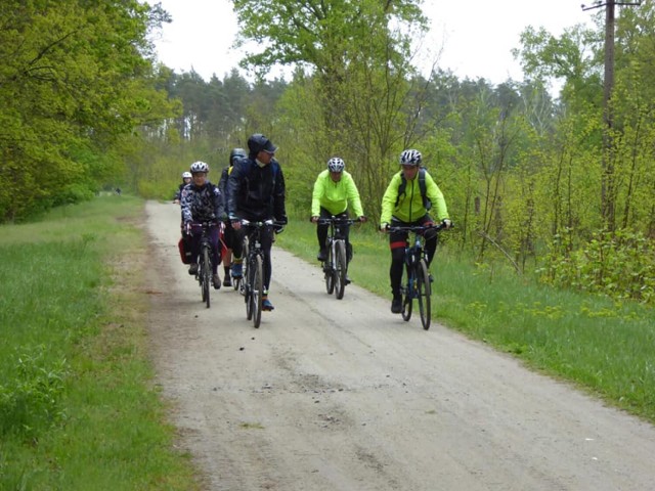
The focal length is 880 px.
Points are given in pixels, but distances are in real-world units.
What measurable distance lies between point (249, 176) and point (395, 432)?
534 cm

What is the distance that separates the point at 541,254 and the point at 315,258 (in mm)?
4668

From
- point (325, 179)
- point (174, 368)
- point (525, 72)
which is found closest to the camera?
point (174, 368)

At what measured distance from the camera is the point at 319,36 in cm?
3198

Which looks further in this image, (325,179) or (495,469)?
(325,179)

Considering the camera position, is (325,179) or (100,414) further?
(325,179)

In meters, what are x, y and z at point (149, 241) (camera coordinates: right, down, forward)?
(-4.98, -0.10, 24.78)

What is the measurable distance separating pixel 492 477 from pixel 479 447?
22.8 inches

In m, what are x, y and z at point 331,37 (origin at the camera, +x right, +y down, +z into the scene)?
(0.11, -6.19, 26.25)

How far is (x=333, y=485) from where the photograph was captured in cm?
496

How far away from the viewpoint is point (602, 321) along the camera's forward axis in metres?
10.5

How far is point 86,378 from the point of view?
7219 mm

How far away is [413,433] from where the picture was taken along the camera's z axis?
6004mm

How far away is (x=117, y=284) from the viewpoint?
14.4 metres

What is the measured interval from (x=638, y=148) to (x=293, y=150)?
18.0 meters

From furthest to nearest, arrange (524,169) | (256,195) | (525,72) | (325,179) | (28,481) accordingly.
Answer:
(525,72), (524,169), (325,179), (256,195), (28,481)

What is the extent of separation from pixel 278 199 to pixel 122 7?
1306 cm

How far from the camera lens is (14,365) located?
7.13 meters

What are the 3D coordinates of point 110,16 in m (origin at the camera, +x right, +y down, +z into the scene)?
(-5.03, -5.29, 20.44)

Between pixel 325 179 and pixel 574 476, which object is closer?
pixel 574 476

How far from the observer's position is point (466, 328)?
1030 centimetres

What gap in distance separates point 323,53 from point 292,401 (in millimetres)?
20515

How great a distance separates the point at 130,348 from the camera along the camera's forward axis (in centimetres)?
863
